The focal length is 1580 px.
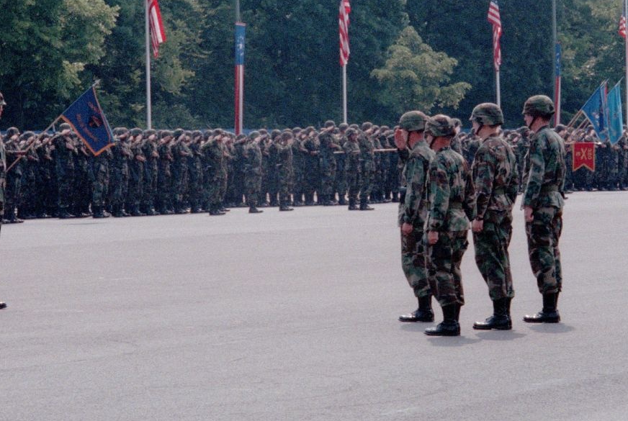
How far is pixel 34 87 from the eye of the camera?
164 ft

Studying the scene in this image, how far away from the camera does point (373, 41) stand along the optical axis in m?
56.9

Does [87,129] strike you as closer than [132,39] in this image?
Yes

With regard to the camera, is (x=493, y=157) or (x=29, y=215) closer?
(x=493, y=157)

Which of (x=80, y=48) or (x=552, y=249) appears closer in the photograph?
(x=552, y=249)

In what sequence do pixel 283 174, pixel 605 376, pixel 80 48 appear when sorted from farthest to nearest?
pixel 80 48 → pixel 283 174 → pixel 605 376

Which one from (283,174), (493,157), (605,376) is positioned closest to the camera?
(605,376)

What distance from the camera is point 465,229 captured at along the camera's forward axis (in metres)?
12.3

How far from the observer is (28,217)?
32.1 metres

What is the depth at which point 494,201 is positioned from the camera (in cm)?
1269

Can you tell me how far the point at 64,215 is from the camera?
1266 inches

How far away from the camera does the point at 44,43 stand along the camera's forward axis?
48557 mm

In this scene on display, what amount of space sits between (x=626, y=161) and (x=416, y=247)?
37.9m

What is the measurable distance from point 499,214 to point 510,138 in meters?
31.4

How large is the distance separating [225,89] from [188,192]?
1206 inches

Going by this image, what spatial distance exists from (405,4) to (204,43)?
9.78 meters

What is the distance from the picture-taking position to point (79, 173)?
32.5 meters

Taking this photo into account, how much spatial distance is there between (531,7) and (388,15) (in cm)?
624

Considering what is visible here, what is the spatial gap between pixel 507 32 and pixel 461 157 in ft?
161

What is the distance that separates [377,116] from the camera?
6152 centimetres

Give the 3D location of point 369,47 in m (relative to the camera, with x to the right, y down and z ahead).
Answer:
(2.03, -5.94, 57.38)

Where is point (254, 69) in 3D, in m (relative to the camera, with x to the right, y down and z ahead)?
(-2.34, -5.56, 62.02)

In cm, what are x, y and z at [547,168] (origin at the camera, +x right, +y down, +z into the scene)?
(192, -34, 1303)
